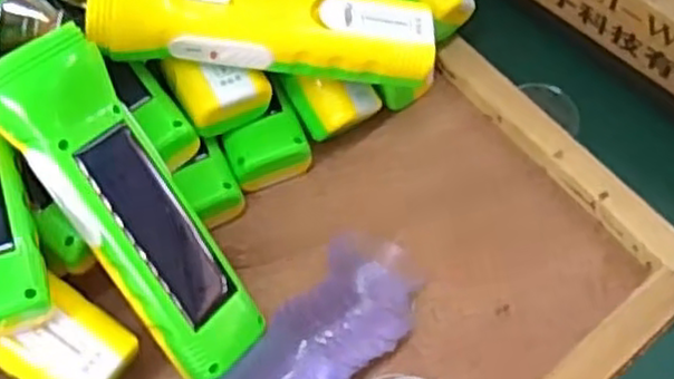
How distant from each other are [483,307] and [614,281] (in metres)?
0.067

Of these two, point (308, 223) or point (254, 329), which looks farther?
point (308, 223)

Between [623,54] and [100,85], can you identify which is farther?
[623,54]

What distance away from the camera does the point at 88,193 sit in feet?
1.069

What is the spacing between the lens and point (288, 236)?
0.419 metres

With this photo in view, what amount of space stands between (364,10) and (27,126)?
0.529ft

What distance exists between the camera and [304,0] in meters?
0.371

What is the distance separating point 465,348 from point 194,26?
0.199 meters

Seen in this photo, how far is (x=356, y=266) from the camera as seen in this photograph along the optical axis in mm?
370

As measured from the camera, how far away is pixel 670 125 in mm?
446

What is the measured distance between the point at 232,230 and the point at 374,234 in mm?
74

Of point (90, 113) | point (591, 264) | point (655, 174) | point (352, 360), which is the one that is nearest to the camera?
point (90, 113)

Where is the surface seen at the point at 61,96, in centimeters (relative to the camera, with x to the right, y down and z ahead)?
(-11.2, -3.9, 32.2)

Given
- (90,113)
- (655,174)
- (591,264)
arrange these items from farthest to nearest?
(655,174) > (591,264) > (90,113)

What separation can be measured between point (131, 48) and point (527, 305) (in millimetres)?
226

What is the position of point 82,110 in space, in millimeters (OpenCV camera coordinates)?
(-105, -33, 326)

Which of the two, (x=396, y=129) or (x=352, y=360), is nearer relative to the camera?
(x=352, y=360)

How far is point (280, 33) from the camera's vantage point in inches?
14.29

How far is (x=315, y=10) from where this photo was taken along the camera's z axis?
0.369 meters

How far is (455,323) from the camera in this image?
39.2 centimetres

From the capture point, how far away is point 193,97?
381 mm

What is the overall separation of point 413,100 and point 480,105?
1.47 inches

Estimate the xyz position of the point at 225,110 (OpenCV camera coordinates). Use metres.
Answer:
(-0.053, -0.038, 0.378)
